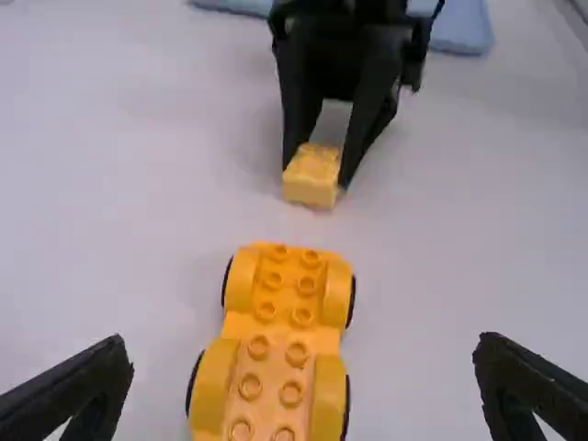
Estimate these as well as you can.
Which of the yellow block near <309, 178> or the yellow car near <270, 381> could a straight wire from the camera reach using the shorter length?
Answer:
the yellow car
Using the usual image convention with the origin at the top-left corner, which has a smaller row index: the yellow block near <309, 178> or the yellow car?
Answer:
the yellow block
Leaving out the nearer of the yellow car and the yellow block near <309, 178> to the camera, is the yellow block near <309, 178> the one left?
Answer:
yes
